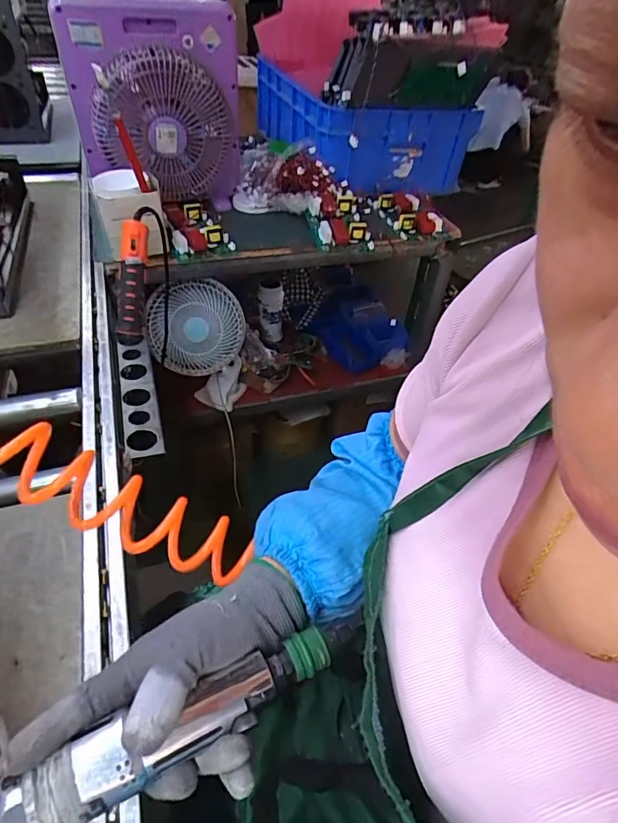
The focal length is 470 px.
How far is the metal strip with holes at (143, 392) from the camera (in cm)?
70.9
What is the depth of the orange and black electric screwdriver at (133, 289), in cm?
77.1
